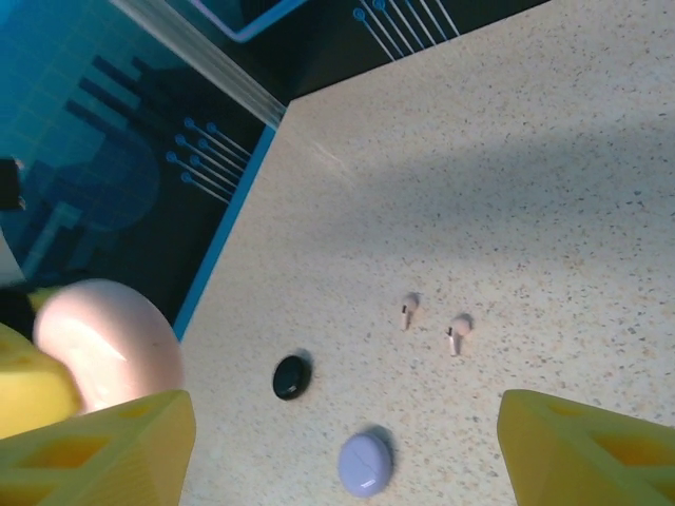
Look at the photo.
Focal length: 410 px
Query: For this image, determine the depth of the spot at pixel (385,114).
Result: 22.4 in
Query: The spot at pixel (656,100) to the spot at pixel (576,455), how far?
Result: 14.6 in
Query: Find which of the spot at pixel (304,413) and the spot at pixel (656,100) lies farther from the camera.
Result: the spot at pixel (304,413)
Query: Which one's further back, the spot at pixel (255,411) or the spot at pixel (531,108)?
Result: the spot at pixel (255,411)
